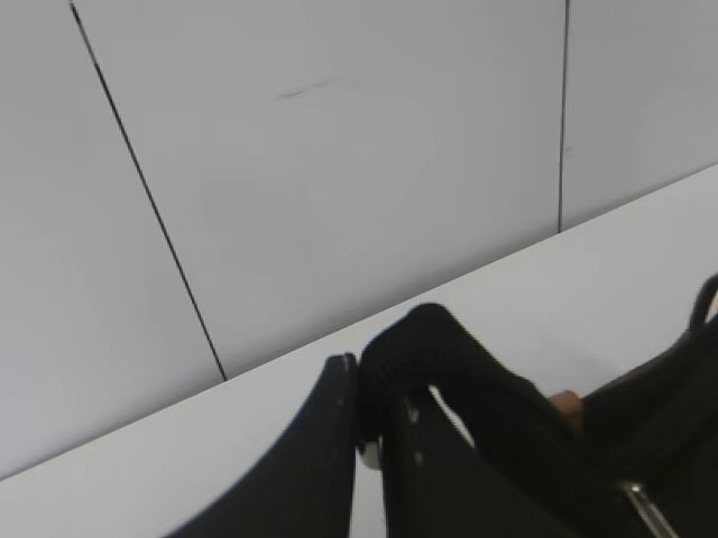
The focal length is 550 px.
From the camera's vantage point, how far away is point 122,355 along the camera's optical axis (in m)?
0.488

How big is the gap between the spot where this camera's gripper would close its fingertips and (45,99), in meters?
0.365

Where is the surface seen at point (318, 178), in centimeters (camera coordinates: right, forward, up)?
(-3.8, 50.6, 6.6)

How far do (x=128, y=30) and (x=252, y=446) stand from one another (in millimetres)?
321

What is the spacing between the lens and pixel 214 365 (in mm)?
536

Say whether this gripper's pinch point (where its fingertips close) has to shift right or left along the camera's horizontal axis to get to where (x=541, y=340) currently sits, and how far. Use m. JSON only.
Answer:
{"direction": "right", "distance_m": 0.158}

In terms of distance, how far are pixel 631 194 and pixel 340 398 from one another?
2.395 ft

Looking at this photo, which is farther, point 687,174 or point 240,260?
point 687,174

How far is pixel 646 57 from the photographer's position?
63.3cm

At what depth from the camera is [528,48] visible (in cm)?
55.4

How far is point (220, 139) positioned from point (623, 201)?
0.532 meters

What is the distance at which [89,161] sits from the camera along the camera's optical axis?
0.411 metres

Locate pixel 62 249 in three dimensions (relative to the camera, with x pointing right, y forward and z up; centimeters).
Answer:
(-22.9, 42.9, 0.1)

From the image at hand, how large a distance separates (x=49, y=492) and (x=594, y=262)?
1.753ft

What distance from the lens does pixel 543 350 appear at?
1.565ft

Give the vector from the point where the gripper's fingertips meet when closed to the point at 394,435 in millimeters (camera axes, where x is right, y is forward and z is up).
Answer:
(3, -30, 2)

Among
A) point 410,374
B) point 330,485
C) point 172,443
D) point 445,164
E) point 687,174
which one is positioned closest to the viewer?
point 330,485

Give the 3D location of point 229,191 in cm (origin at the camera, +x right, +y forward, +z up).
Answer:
(-11.1, 47.2, 5.1)

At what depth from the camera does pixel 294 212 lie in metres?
0.509

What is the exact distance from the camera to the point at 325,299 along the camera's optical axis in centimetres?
56.8

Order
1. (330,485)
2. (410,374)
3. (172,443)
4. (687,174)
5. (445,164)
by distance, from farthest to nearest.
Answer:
(687,174) > (445,164) > (172,443) > (410,374) > (330,485)

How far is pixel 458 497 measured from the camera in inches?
2.74

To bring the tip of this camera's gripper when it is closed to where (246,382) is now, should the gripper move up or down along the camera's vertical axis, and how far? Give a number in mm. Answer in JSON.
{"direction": "down", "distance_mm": 89}

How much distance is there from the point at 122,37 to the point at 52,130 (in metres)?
0.082

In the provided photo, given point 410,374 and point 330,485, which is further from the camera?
point 410,374

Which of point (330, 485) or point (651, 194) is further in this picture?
point (651, 194)

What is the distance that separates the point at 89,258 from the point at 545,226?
1.646ft
